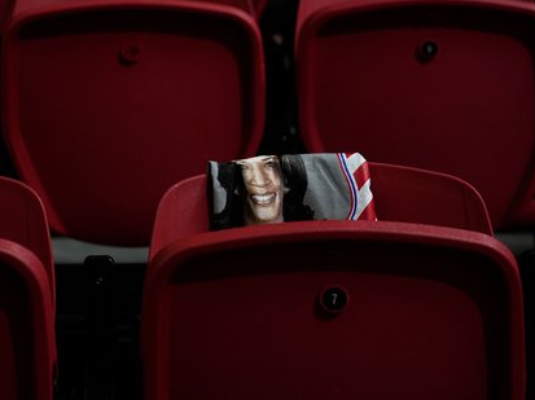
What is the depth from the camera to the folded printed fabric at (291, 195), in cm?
313.8
